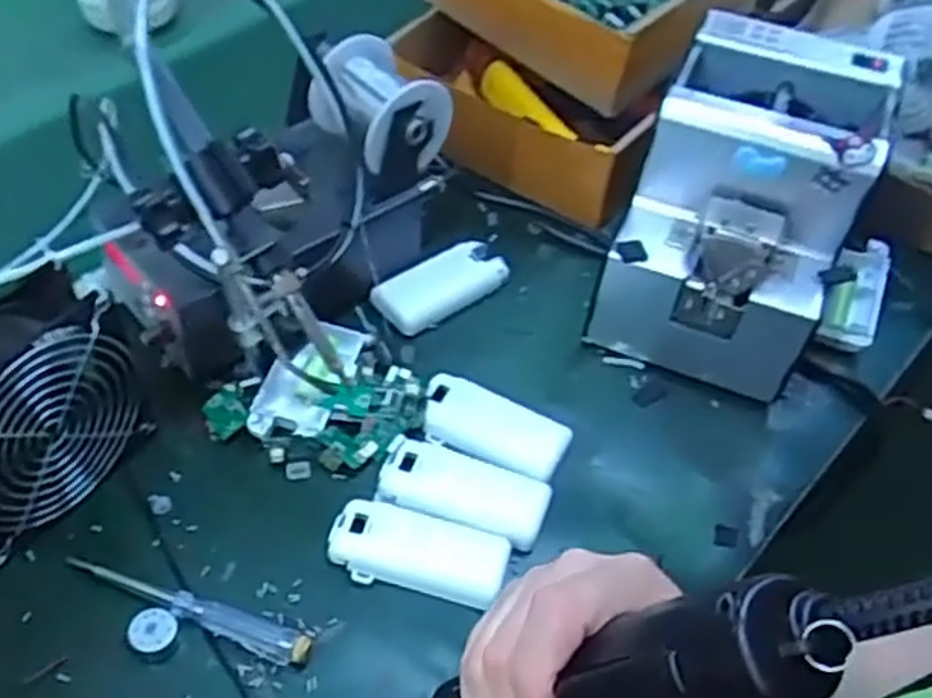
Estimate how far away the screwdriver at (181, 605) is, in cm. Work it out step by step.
Edges: (66, 559), (308, 656)
Real span across the view ~ 13.6 cm
Apparent span = sqrt((308 - 66)**2 + (656 - 559)**2) = 261 px
Focal length ~ 920 px
Distance from the camera = focal length * real span / apparent span = 920 * 13.6 / 261 = 47.9 cm
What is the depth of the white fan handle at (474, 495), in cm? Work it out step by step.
Edges: (383, 462), (543, 521)
Real span across the view ~ 9.6 cm
Apparent span = sqrt((543 - 383)**2 + (521 - 462)**2) = 171 px
Distance from the camera = focal length * real span / apparent span = 920 * 9.6 / 171 = 51.6 cm
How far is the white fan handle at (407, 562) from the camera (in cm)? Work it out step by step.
Edges: (329, 531), (503, 580)
Real span across the view ~ 9.8 cm
Apparent span = sqrt((503 - 329)**2 + (580 - 531)**2) = 181 px
Distance from the camera = focal length * real span / apparent span = 920 * 9.8 / 181 = 49.8 cm
